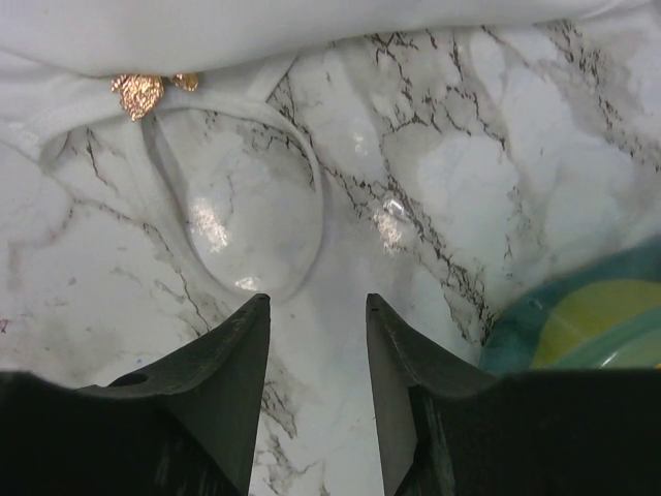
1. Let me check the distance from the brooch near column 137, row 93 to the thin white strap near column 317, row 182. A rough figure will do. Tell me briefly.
Roughly 8cm.
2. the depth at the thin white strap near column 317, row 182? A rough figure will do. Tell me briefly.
Somewhere near 17cm.
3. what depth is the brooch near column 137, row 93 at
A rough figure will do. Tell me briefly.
Looks like 15cm.
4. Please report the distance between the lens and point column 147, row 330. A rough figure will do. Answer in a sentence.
The camera is 19cm from point column 147, row 330.
